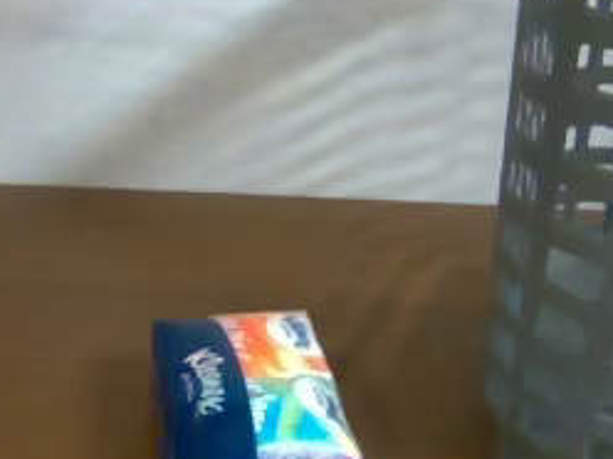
If I'm looking through this camera, how far away is the surface at (x=48, y=282) (cm)? Roughly is fine. Write numbers in words.
forty-nine centimetres
So how far away from us is the surface at (x=112, y=8) in this picture (cm)? Roughly is fine. Write numbers in words.
fifty-seven centimetres
Check whether the distance from the camera to the surface at (x=359, y=317) exceeds 28 centimetres.
yep
Based on this photo, what's the distance between the surface at (x=317, y=198) and the surface at (x=490, y=230) (cm)? Roughly is fine. Write numbers in words.
thirteen centimetres
Give me the direct distance from the surface at (x=112, y=8) to the surface at (x=48, y=282). [cm] Roughly is fine. Write numbers in words.
twenty-one centimetres
How far away does the surface at (x=490, y=230) sit from the point where this was shot (cm)? Roughly is fine. Write numbers in words.
sixty centimetres
